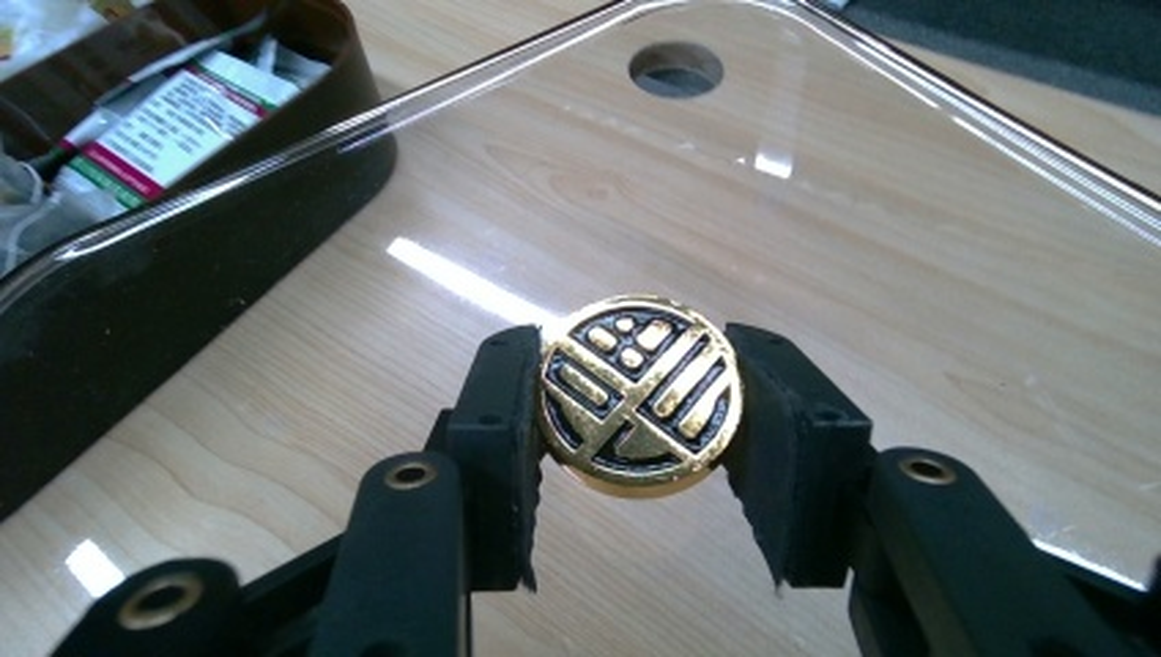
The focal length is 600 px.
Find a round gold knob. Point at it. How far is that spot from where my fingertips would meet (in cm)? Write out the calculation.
Where the fingertips would meet: at (626, 363), depth ≈ 11.2 cm
Round gold knob: at (639, 409), depth ≈ 7.9 cm
Forward = object depth − fingertip depth = 7.9 − 11.2 = -3.3 cm
Right of the fingertips ≈ -0.1 cm
Down from the fingertips ≈ 0.4 cm
Distance = √(forward² + right² + down²) = √((-3.3)² + (-0.1)² + 0.4²) = 3.3 cm
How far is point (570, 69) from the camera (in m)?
0.320
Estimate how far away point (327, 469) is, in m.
0.205
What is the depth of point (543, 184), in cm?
27.5
